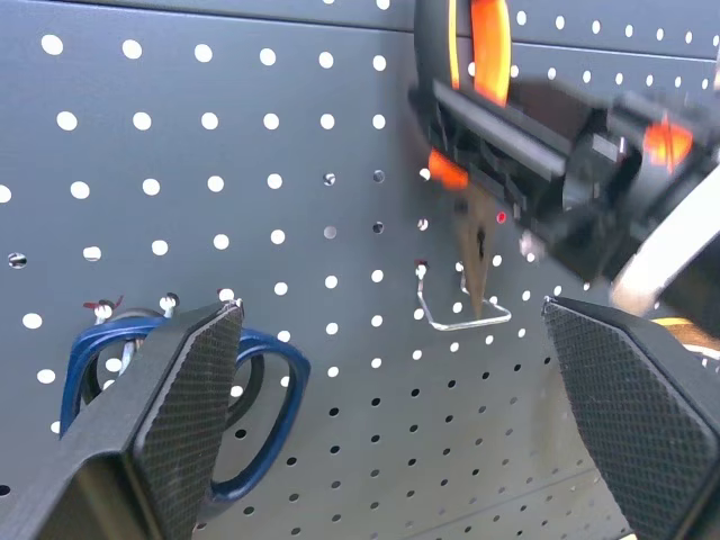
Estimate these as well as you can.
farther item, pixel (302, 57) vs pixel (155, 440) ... Pixel (302, 57)
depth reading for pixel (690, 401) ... 6 centimetres
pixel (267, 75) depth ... 17 centimetres
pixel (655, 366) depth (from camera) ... 7 centimetres
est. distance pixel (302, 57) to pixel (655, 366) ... 16 centimetres
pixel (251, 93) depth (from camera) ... 17 centimetres
